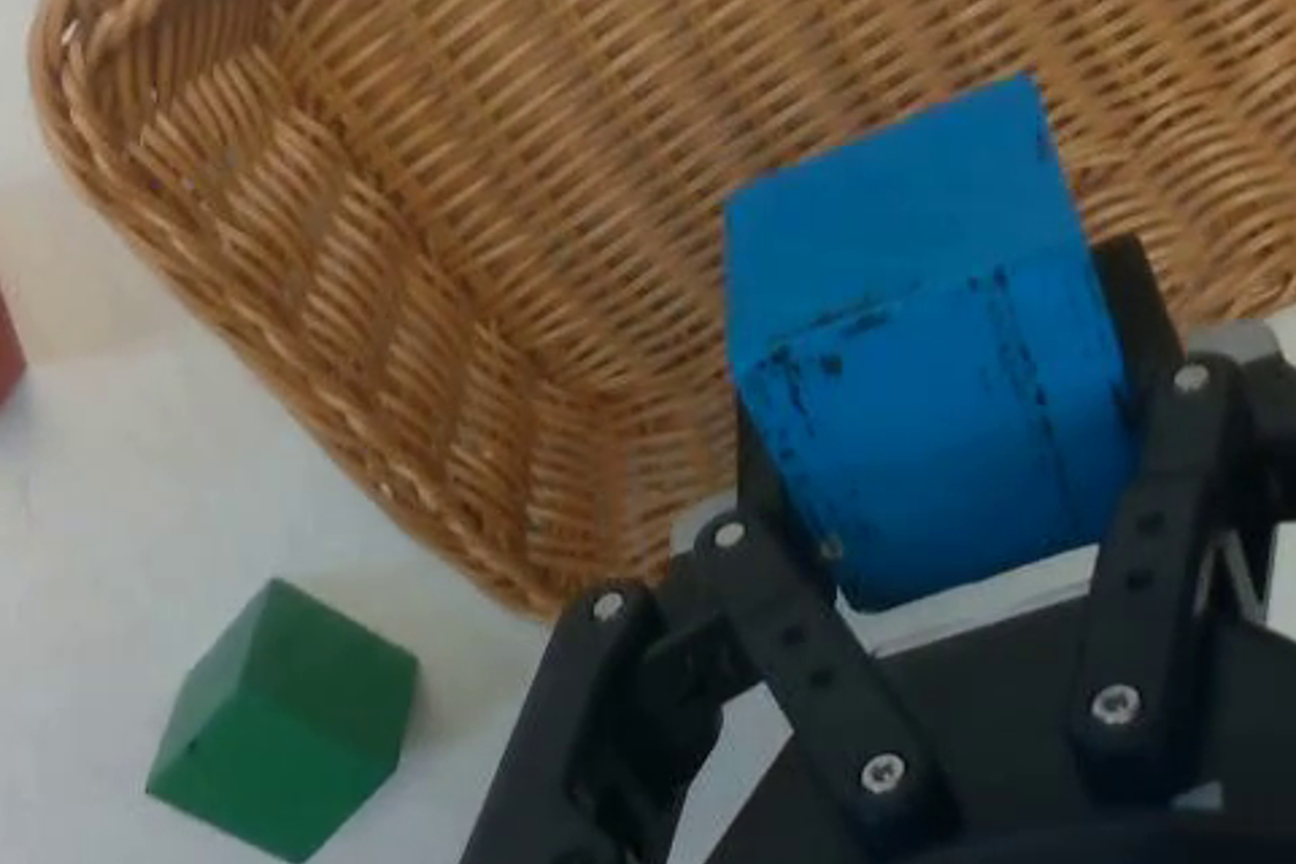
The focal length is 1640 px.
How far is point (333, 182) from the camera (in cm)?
37.4
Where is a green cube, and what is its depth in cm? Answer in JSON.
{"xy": [287, 722], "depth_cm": 43.9}
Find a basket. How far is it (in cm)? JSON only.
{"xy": [544, 198], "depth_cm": 38.7}
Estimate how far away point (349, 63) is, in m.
0.365
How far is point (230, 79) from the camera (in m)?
0.354
